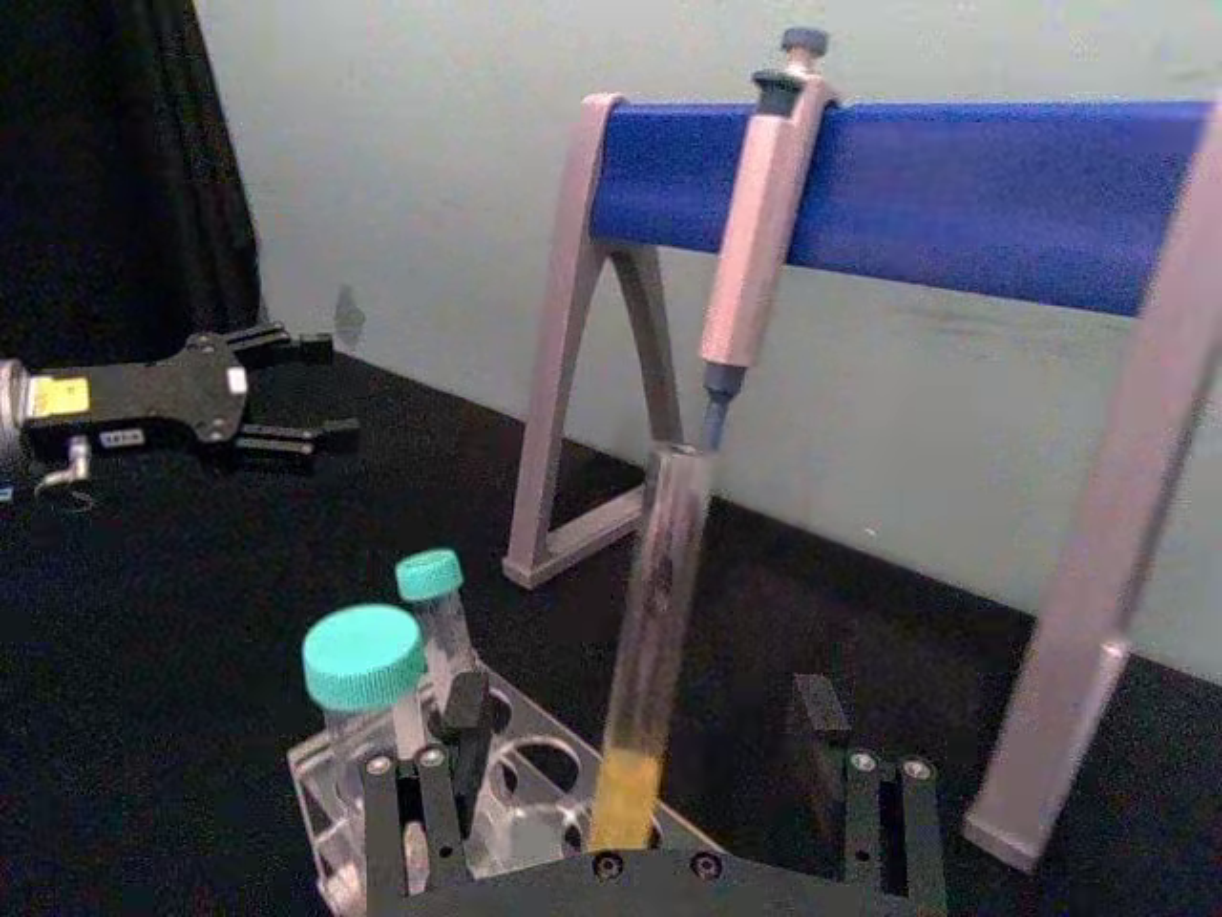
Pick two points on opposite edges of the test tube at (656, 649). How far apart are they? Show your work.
Real size ~ 1.8 cm
Opposite edges: (618, 643), (680, 654)
Apparent size = sqrt((680 - 618)**2 + (654 - 643)**2) = 63 px
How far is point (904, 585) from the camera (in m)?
0.455
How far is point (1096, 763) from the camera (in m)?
0.333
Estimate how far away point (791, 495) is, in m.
0.522
